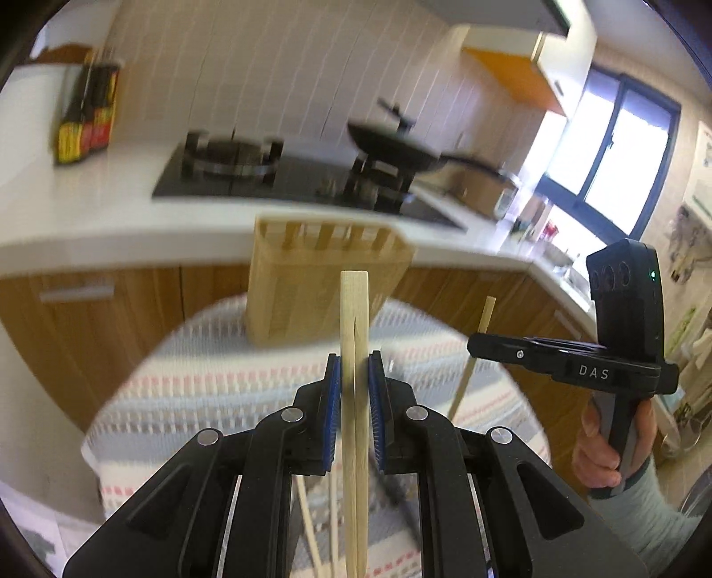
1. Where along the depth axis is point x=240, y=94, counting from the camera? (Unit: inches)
approximately 23.7 in
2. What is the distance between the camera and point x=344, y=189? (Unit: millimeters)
approximately 575 mm
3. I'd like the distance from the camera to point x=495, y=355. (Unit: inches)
approximately 6.8 in
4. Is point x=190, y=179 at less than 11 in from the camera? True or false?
false
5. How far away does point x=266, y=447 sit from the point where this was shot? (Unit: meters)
approximately 0.062 m
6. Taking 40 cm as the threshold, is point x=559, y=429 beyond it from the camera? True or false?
true
